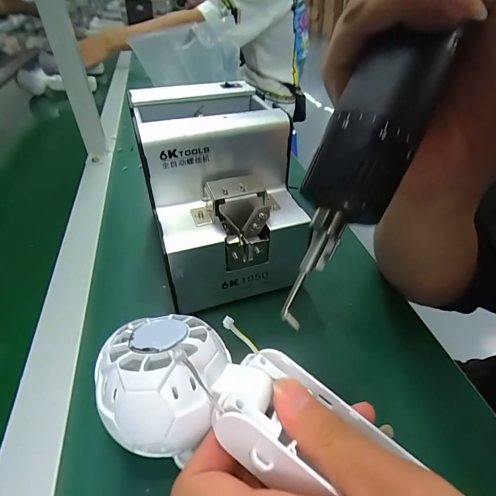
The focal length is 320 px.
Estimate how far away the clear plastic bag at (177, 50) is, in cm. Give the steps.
Edges: (136, 57), (239, 49)
Actual size ≈ 16.6 cm
Size in pixels = √((239 − 136)² + (57 − 49)²) = 103 px
Distance = focal length × actual size ÷ size in pixels = 320 × 16.6 ÷ 103 = 51.6 cm
